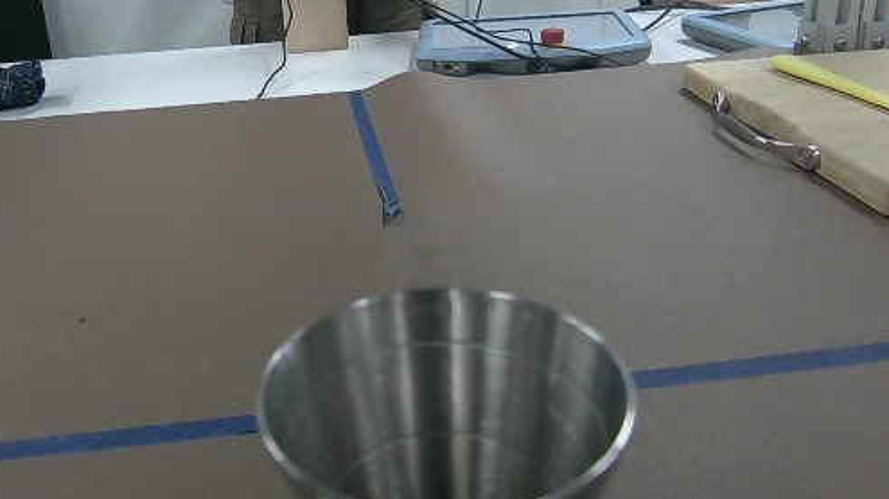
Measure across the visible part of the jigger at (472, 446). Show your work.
True size ~ 4.9 cm
Endpoints: (266, 446), (624, 446)
Size in pixels = 624 - 266 = 358 px
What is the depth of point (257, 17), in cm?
161.9
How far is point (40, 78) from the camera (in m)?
1.06
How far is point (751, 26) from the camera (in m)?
1.10
